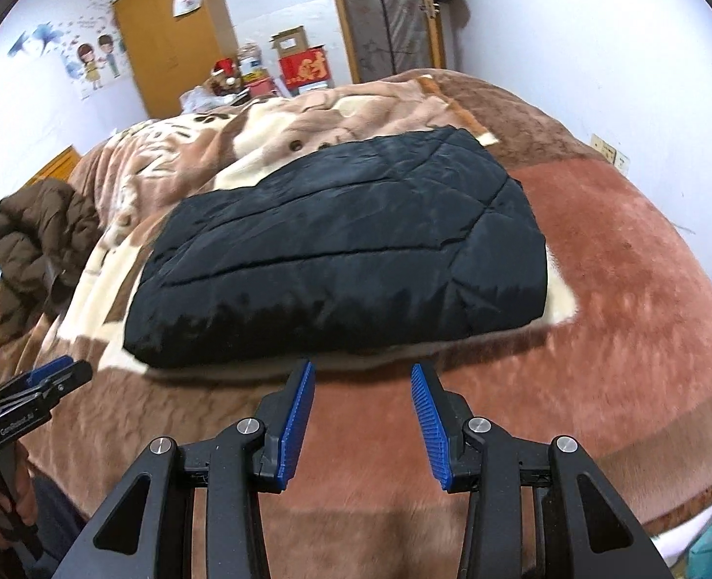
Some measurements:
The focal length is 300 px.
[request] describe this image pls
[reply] Two black gripper jaws with blue pads face a folded black quilted item on a plush brown and cream blanket, with boxes and a wooden door or cabinet in the background.
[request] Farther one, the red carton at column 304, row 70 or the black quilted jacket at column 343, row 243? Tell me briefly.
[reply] The red carton, by depth.
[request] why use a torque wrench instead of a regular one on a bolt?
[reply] It lets you tighten the bolt to a set torque so you don't over- or under-tighten it.
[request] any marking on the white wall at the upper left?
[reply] Yes, there are cartoon decals of two children plus some blue shapes.
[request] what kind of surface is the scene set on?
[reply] a bed with a fuzzy blanket
